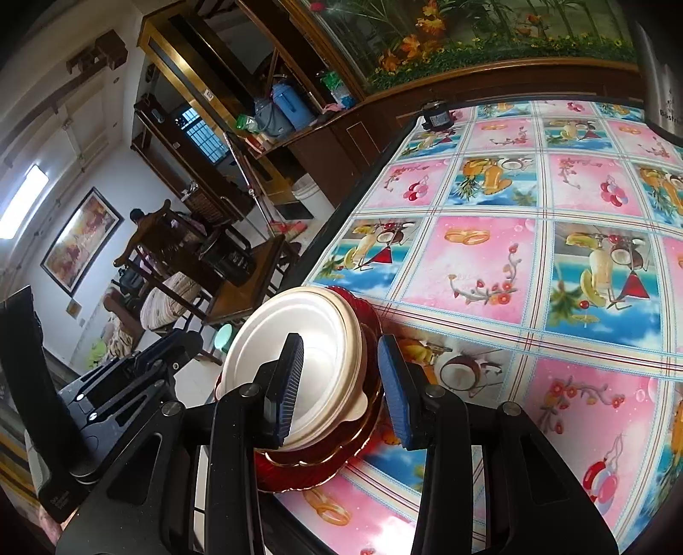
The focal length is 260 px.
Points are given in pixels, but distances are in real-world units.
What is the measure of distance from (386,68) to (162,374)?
4.847 ft

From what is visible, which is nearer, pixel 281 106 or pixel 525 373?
pixel 525 373

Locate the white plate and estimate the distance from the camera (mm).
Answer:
[316,342], 220 mm

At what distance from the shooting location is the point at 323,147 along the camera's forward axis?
143.3cm

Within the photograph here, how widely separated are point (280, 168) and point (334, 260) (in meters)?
1.880

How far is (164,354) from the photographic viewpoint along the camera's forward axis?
0.148 m

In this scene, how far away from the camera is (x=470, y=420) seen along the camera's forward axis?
69 millimetres

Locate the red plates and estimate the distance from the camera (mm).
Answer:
[325, 465], 149 mm

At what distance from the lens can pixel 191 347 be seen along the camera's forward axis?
16.7 cm

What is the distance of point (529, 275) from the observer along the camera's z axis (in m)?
0.189

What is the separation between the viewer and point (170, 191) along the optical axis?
3814mm

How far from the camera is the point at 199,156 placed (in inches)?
119.94

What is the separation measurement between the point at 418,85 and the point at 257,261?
44.86 inches

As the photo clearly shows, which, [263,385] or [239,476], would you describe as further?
[263,385]

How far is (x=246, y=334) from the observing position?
0.242m

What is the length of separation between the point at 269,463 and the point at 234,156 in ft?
7.249

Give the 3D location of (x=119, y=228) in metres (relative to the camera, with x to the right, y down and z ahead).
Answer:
(-3.727, -0.862, 3.270)

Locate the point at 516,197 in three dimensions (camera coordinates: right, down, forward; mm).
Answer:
(209, -95, 245)

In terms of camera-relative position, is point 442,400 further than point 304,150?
No
